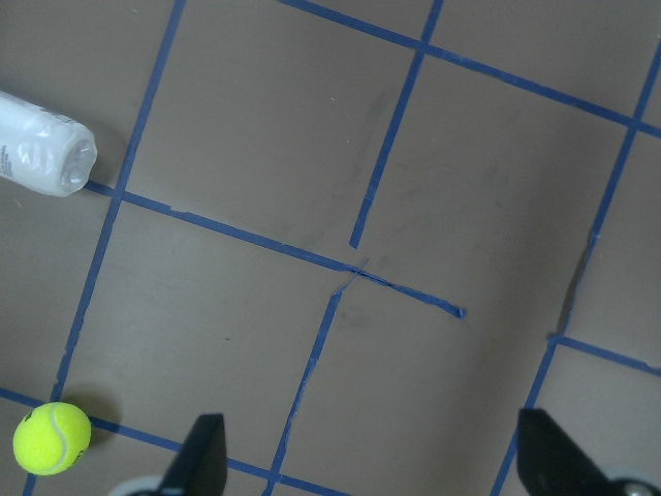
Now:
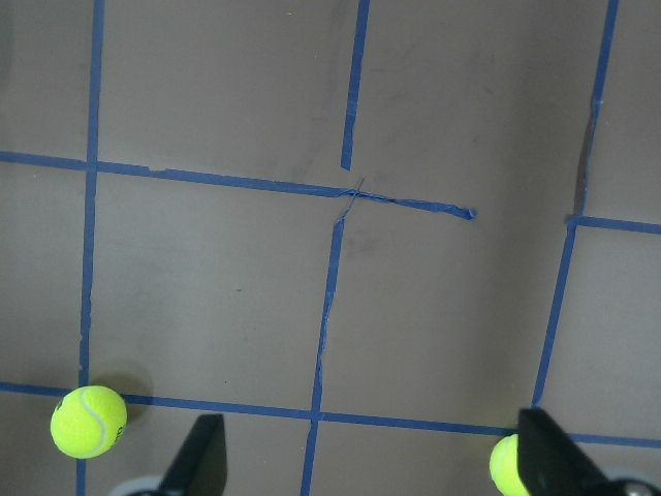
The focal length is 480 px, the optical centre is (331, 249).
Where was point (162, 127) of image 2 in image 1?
[193, 173]
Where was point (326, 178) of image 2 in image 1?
[334, 251]
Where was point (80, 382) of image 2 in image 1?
[52, 396]
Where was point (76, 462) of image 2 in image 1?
[27, 479]
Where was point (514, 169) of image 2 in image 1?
[508, 280]
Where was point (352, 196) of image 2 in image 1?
[354, 273]
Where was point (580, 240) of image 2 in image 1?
[558, 358]
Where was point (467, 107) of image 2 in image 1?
[475, 215]
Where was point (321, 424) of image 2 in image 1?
[277, 486]
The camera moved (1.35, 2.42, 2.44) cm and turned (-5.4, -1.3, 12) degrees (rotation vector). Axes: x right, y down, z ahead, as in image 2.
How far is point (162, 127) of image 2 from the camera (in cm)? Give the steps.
Same point in image 1: (193, 173)
Lens distortion: small
Corrected for the turn = (193, 173) rotated by (5.4, 1.3, -12) degrees = (185, 157)
Shift in y = 157 - 127 = 30 px
Pixels from centre = 157 - 249 = -92 px
Depth = (focal length × move down - pixels from centre × move ahead) / shift = (480 × 2.42 - (-92) × 2.44) / 30 = (1161.6 - (-224.48)) / 30 = 1386.08 / 30 = 46.2 cm
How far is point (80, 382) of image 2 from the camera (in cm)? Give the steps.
Same point in image 1: (52, 396)
Lens distortion: small
Corrected for the turn = (52, 396) rotated by (5.4, 1.3, -12) degrees = (104, 398)
Shift in x = 104 - 80 = 24 px
Pixels from centre = 104 - 331 = -227 px
Depth = (focal length × move right - pixels from centre × move ahead) / shift = (480 × 1.35 - (-227) × 2.44) / 24 = (648 - (-553.88)) / 24 = 1201.88 / 24 = 50.1 cm
